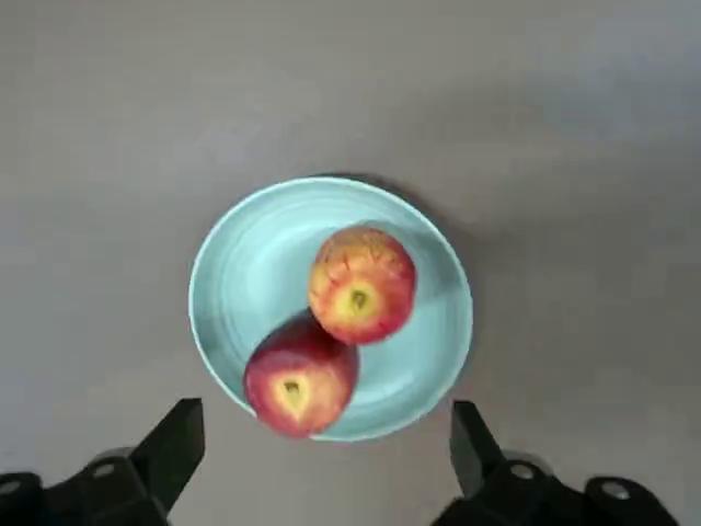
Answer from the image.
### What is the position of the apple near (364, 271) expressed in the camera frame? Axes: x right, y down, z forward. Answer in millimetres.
7, 1, 244

